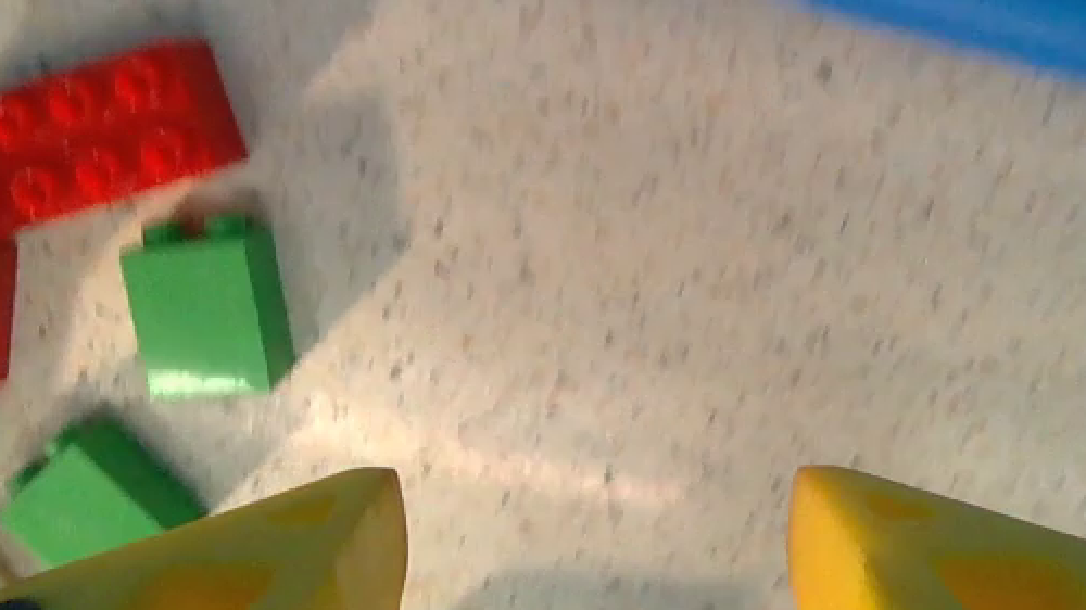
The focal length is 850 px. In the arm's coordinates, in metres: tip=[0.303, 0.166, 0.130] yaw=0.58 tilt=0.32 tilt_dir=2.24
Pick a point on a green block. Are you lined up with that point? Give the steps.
Green block: at (207, 298)
Where the gripper would land: (606, 268)
Offset right in the picture ≈ -0.095 m
Offset up in the picture ≈ -0.004 m
Picture right, in the arm's axes = (cos(yaw), sin(yaw)) = (cos(0.58), sin(0.58)) = (0.836, 0.548)
Picture up, in the arm's axes = (-sin(yaw), cos(yaw)) = (-0.548, 0.836)
Move = offset right × picture right + offset up × picture up = -0.095 × (0.836, 0.548) + (-0.004) × (-0.548, 0.836) = (-0.077, -0.055) m
Target = tip + move = (0.303, 0.166) + (-0.077, -0.055) = (0.226, 0.111) m
Distance to move = √((-0.077)² + (-0.055)²) = 0.095 m
Lined up (within 0.02 m)? 0.095 ≥ 0.02, so no
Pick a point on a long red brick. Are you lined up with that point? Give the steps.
Long red brick: at (81, 133)
Where the gripper would land: (606, 268)
Offset right in the picture ≈ -0.118 m
Offset up in the picture ≈ 0.035 m
Picture right, in the arm's axes = (cos(yaw), sin(yaw)) = (cos(0.58), sin(0.58)) = (0.836, 0.548)
Picture up, in the arm's axes = (-sin(yaw), cos(yaw)) = (-0.548, 0.836)
Move = offset right × picture right + offset up × picture up = -0.118 × (0.836, 0.548) + 0.035 × (-0.548, 0.836) = (-0.118, -0.035) m
Target = tip + move = (0.303, 0.166) + (-0.118, -0.035) = (0.185, 0.131) m
Distance to move = √((-0.118)² + (-0.035)²) = 0.123 m
Lined up (within 0.02 m)? 0.123 ≥ 0.02, so no
